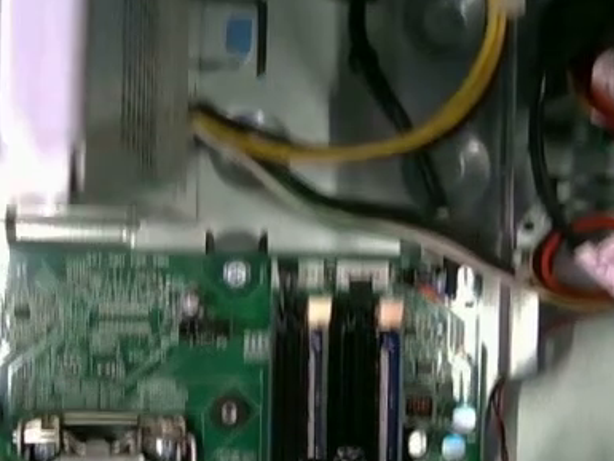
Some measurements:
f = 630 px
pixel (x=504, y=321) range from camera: 21 centimetres
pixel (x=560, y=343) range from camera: 22 centimetres
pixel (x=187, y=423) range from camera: 20 centimetres
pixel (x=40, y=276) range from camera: 19 centimetres
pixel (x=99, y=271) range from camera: 19 centimetres
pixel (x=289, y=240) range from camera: 21 centimetres
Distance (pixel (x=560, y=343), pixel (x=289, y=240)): 10 centimetres
